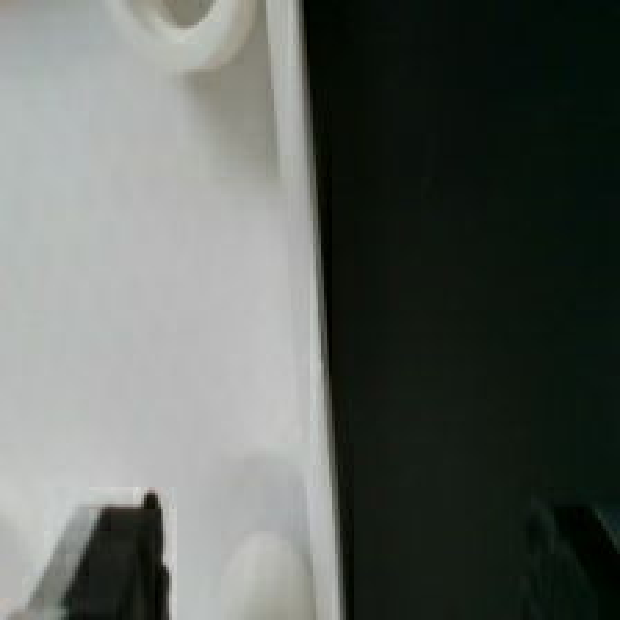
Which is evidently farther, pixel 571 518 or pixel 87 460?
pixel 87 460

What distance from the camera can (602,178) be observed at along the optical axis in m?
0.125

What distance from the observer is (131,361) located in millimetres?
137

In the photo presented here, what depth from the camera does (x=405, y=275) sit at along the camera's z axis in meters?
0.131

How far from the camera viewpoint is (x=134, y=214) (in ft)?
0.420

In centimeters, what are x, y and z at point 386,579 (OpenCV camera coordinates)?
(2.5, 5.3, 15.0)

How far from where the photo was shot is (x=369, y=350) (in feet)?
0.443

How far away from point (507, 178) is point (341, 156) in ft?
0.156

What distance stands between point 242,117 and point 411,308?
0.059m

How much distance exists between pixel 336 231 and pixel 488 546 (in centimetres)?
8.0

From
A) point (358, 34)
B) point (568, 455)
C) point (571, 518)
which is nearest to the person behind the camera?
point (571, 518)

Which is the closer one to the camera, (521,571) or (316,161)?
(316,161)

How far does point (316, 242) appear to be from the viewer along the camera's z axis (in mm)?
129

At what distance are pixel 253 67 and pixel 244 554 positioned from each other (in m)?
0.089

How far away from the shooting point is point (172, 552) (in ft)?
0.489

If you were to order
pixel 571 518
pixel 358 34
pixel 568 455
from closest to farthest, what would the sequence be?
pixel 571 518 → pixel 358 34 → pixel 568 455

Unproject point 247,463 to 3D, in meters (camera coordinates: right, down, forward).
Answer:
(-0.022, 0.029, 0.142)

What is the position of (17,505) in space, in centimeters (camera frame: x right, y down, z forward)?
(-10.0, 3.8, 14.7)

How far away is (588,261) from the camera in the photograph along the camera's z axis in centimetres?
12.9

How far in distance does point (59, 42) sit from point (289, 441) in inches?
3.61

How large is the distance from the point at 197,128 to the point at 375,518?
0.292 ft

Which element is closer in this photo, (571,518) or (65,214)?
(571,518)

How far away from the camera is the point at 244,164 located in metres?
0.124
